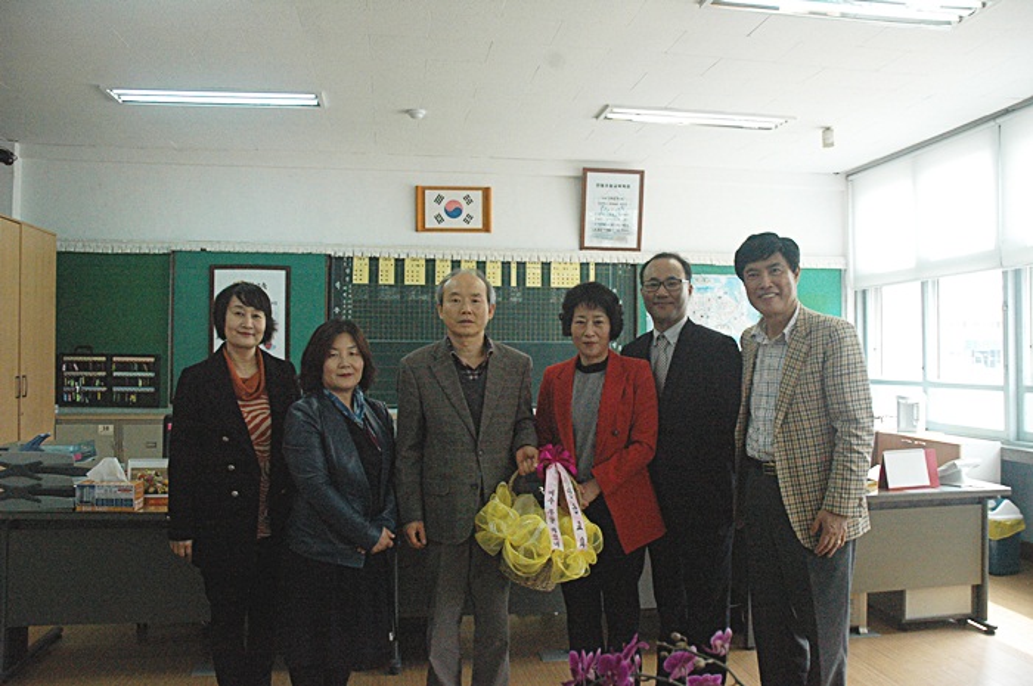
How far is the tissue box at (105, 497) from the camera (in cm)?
332.1
